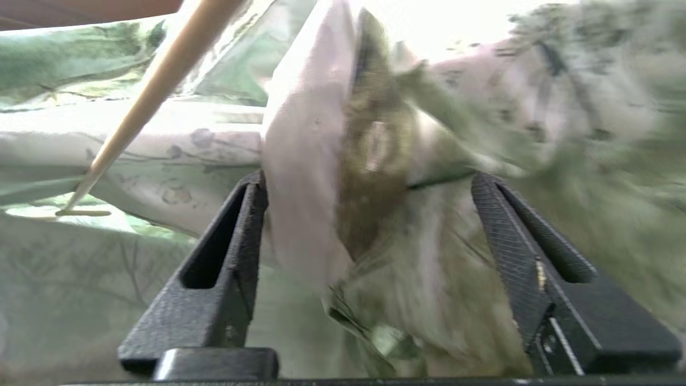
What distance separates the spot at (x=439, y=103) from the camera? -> 0.163 m
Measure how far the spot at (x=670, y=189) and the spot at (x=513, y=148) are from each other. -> 0.071 m
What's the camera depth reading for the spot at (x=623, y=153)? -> 0.165 m
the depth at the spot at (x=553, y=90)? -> 0.162 m
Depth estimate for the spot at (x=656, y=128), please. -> 0.161 m
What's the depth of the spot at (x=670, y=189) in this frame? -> 0.157 m
